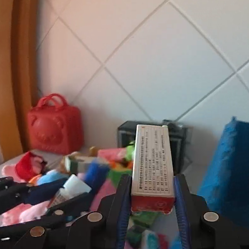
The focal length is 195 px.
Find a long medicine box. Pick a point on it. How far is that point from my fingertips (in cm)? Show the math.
Where the fingertips would meet: at (154, 182), depth ≈ 12.9 cm
Long medicine box: at (153, 166), depth ≈ 12.2 cm
Forward = object depth − fingertip depth = 12.2 − 12.9 = -0.7 cm
Right of the fingertips ≈ -0.1 cm
Down from the fingertips ≈ -1.3 cm
Distance = √(forward² + right² + down²) = √((-0.7)² + (-0.1)² + (-1.3)²) = 1.5 cm
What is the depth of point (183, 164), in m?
0.79
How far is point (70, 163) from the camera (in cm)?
52.5
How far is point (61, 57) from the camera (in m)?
0.86
